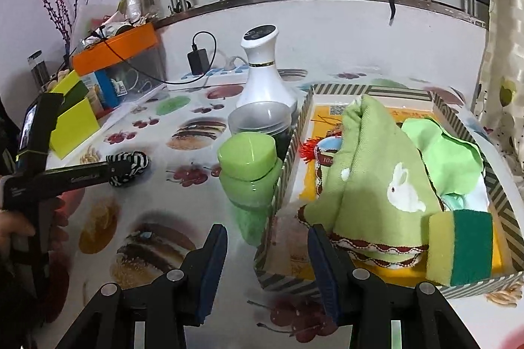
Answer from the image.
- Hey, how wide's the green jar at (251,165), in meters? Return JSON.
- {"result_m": 0.052}
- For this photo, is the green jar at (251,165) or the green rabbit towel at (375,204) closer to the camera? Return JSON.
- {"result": "green rabbit towel"}
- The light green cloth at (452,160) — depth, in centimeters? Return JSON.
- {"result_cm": 17.9}
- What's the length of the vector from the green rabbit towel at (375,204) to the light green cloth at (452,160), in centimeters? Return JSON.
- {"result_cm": 13.8}
